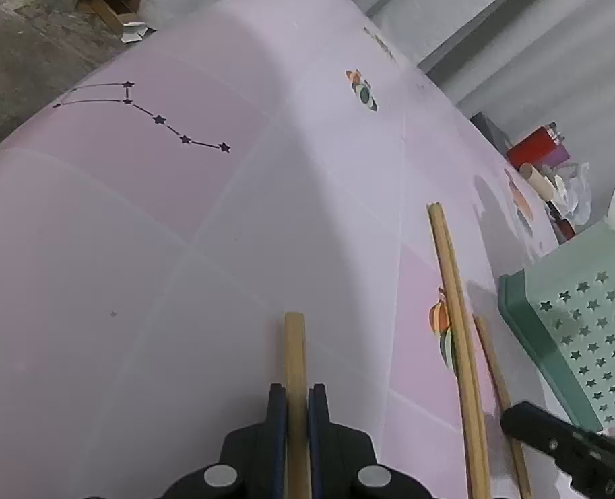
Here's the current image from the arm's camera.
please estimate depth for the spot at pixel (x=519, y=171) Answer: About 43.5 in
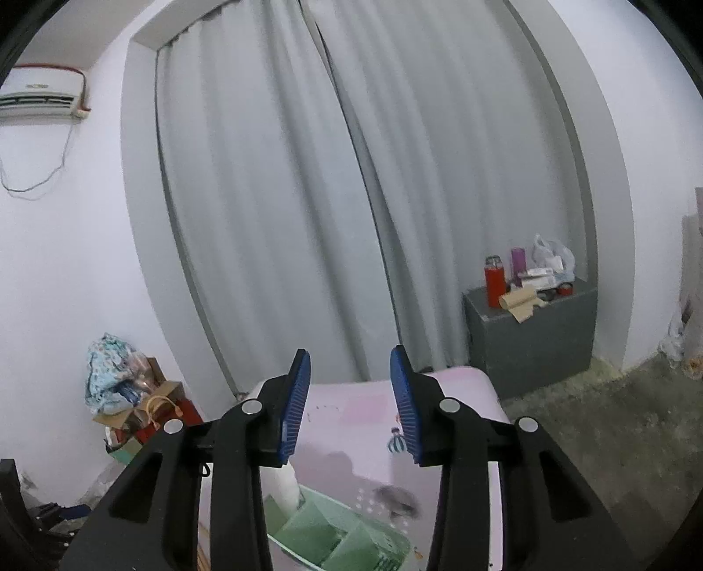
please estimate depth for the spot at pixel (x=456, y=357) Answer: About 47.1 in
